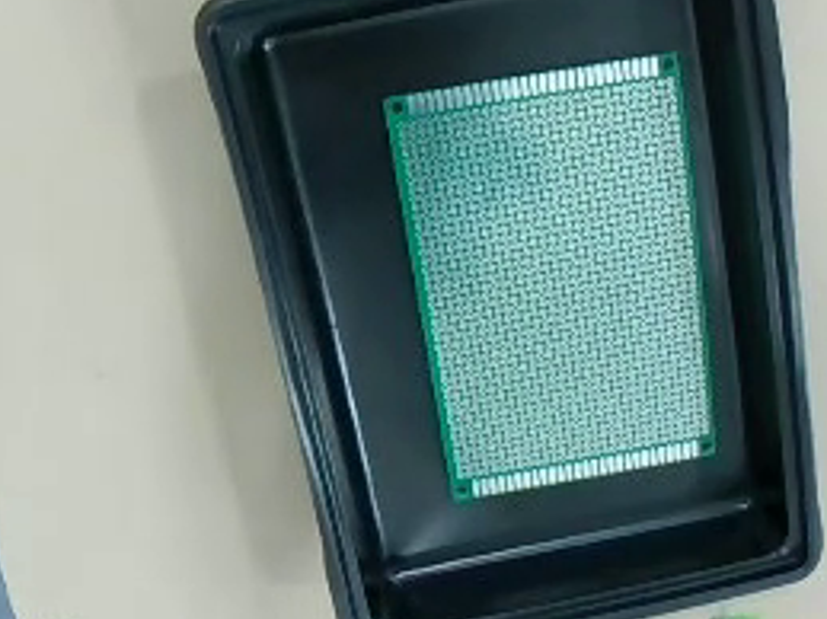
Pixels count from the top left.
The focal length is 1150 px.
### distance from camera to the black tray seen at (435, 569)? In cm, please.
The depth is 33.6 centimeters.

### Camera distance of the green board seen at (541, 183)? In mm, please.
Maybe 304 millimeters.

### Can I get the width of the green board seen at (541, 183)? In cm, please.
About 7.8 centimeters, judging by the image.

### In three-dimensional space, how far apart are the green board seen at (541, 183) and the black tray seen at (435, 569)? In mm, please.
They're about 119 millimeters apart.

